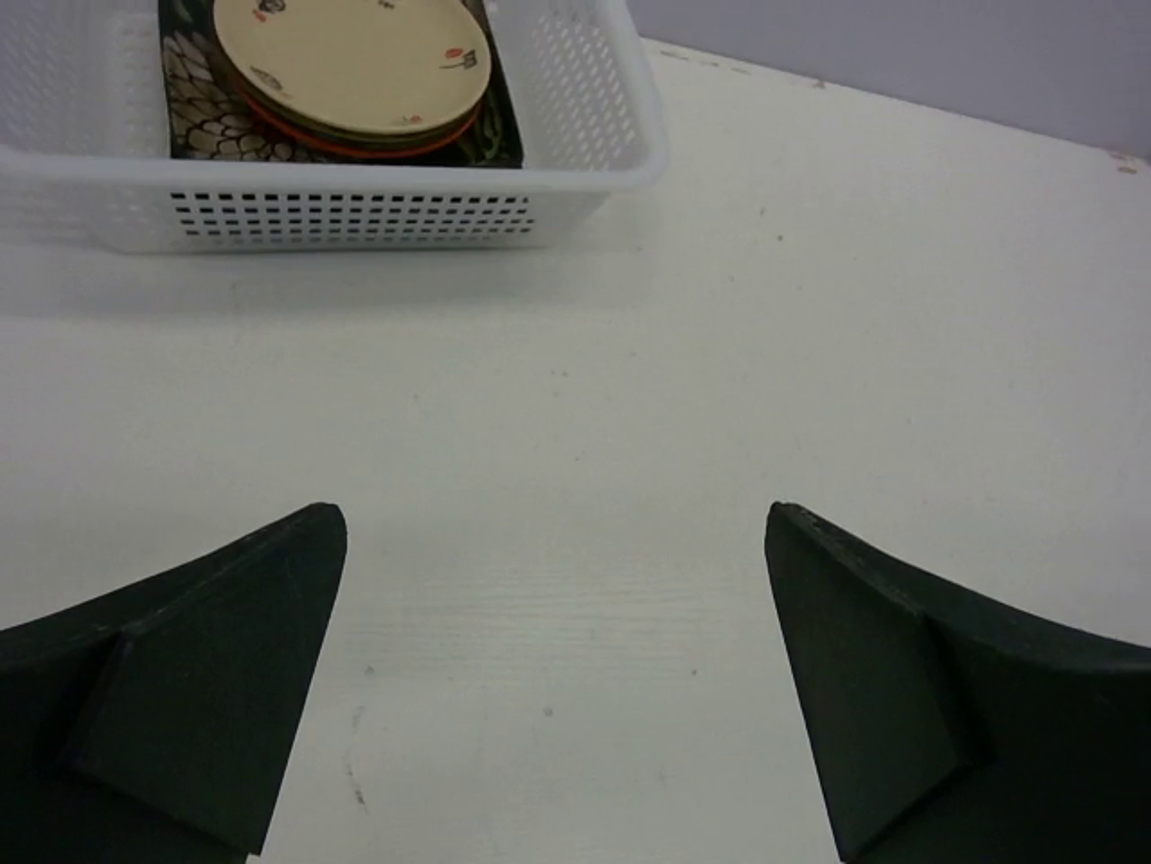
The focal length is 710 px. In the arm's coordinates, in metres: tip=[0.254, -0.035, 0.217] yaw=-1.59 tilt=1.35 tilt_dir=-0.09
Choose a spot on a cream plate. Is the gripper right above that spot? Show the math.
Cream plate: at (378, 67)
Going straight down, the gripper lands at: (433, 672)
Error right in the picture ≈ -0.068 m
Error up in the picture ≈ 0.320 m
Picture right, in the arm's axes = (cos(yaw), sin(yaw)) = (cos(-1.59), sin(-1.59)) = (-0.019, -1.000)
Picture up, in the arm's axes = (-sin(yaw), cos(yaw)) = (1.000, -0.019)
Move = error right · picture right + error up · picture up = -0.068 · (-0.019, -1.000) + 0.320 · (1.000, -0.019) = (0.321, 0.062) m
New position = tip + move = (0.254, -0.035) + (0.321, 0.062) = (0.575, 0.027) m
Length of the move = √(0.321² + 0.062²) = 0.327 m
Lined up (within 0.02 m)? 0.327 ≥ 0.02, so no
